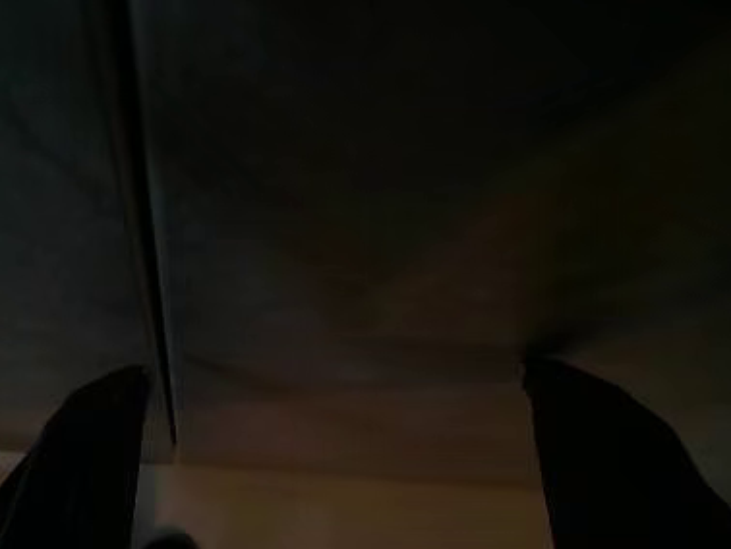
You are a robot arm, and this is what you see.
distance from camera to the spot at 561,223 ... 7.3 cm
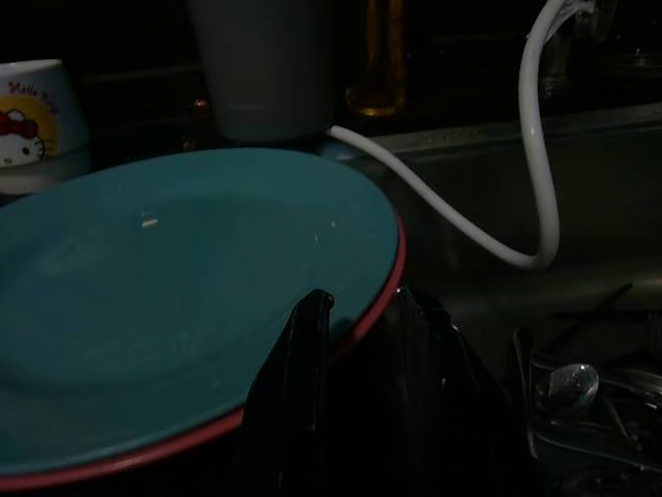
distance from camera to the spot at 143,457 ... 9.9 cm
